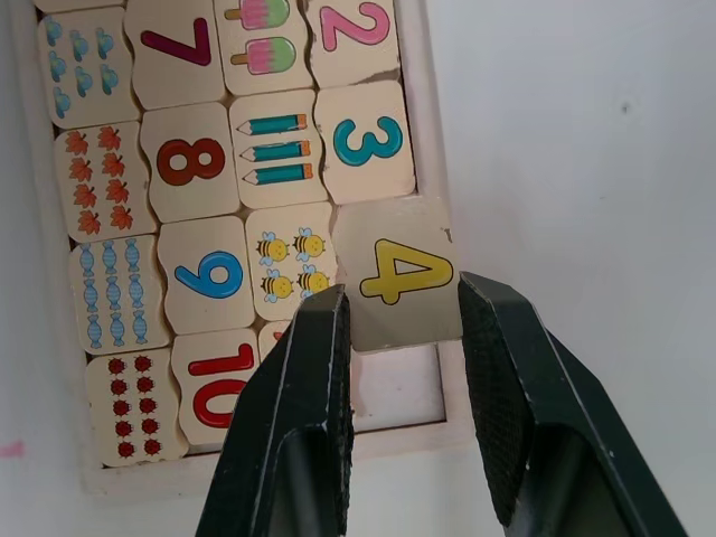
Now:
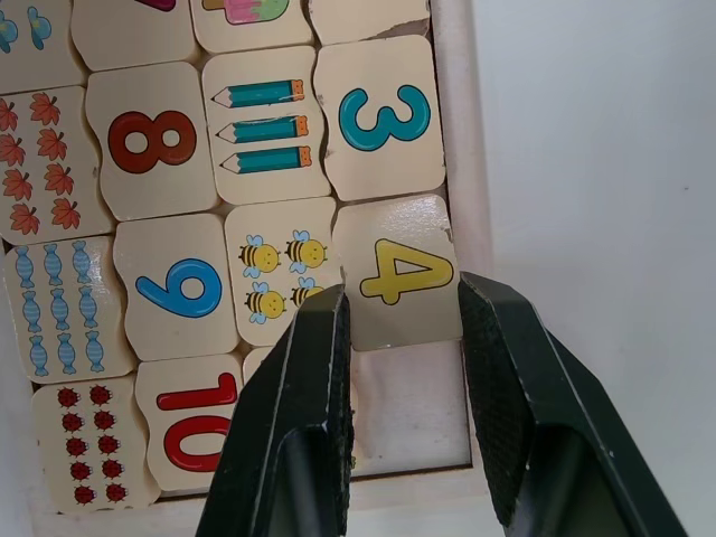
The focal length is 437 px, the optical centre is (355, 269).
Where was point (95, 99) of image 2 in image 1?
[147, 130]
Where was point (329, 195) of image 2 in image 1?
[326, 200]
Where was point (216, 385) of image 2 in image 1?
[236, 354]
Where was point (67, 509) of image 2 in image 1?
[112, 462]
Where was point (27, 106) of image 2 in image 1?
[96, 136]
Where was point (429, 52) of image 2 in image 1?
[400, 92]
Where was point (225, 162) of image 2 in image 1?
[246, 176]
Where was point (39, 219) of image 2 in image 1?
[100, 222]
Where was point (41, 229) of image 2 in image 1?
[102, 230]
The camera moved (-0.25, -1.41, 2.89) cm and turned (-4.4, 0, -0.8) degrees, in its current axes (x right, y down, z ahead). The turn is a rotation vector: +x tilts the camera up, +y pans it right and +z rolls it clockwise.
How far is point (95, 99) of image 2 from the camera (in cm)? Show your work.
In image 1: (147, 130)
Lens distortion: small
With the camera's turn undone = (147, 130) rotated by (4.4, 0, 0.8) degrees = (143, 89)
Shift in x = 143 − 95 = 48 px
Pixels from centre = 143 − 355 = -212 px
Depth = (focal length × move right − pixels from centre × move ahead) / shift = (437 × (-0.25) − (-212) × 2.89) / 48 = (-109.25 − (-612.68)) / 48 = 503.43 / 48 = 10.5 cm
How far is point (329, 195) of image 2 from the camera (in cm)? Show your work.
In image 1: (326, 200)
Lens distortion: small
With the camera's turn undone = (326, 200) rotated by (4.4, 0, 0.8) degrees = (327, 165)
Shift in y = 165 − 195 = -30 px
Pixels from centre = 165 − 269 = -104 px
Depth = (focal length × move down − pixels from centre × move ahead) / shift = (437 × (-1.41) − (-104) × 2.89) / (-30) = (-616.17 − (-300.56)) / (-30) = -315.61 / (-30) = 10.5 cm
